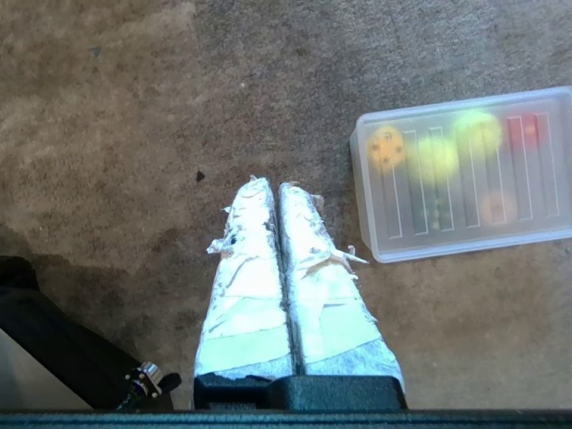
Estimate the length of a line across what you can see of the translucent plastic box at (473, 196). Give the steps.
Real span ≈ 18.7 cm
Edge pixels: (461, 100), (481, 249)
Span in pixels = √((481 - 461)² + (249 - 100)²) = 150 px
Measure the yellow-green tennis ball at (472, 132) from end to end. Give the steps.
Real span ≈ 6.0 cm
Edge pixels: (454, 132), (501, 132)
Span in pixels = 501 - 454 = 47 px
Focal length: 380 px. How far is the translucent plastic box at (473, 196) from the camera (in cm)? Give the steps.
Distance = focal length × real span / span in pixels = 380 × 18.7 / 150 = 47.4 cm
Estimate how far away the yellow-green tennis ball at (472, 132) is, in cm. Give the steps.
Distance = focal length × real span / span in pixels = 380 × 6.0 / 47 = 48.5 cm
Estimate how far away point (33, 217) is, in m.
0.559
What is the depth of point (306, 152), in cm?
54.7
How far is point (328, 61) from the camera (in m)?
0.540
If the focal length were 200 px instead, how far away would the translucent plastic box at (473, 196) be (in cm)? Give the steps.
Distance = focal length × real span / span in pixels = 200 × 18.7 / 150 = 24.9 cm
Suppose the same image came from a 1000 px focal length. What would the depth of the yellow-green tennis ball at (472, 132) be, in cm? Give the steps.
Distance = focal length × real span / span in pixels = 1000 × 6.0 / 47 = 127.7 cm
